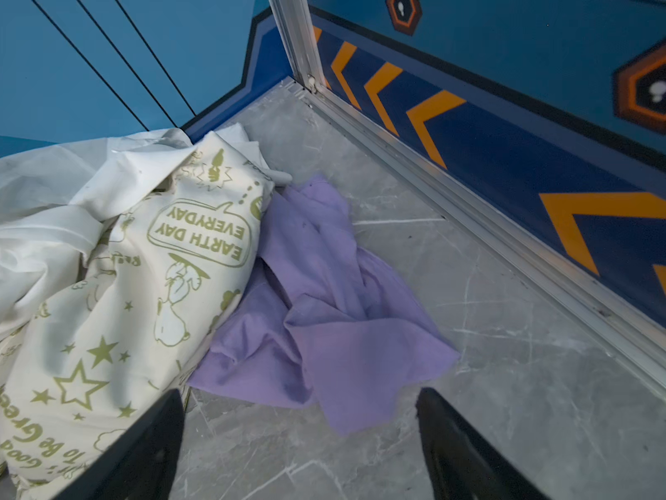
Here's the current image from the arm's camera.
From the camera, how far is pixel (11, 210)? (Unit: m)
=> 0.159 m
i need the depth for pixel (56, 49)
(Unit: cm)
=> 29.1 cm
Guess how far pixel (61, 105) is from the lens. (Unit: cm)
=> 32.3 cm
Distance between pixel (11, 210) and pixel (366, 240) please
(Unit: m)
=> 0.271 m
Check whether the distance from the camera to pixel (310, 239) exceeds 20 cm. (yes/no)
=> yes
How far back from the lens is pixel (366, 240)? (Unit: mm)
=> 282 mm
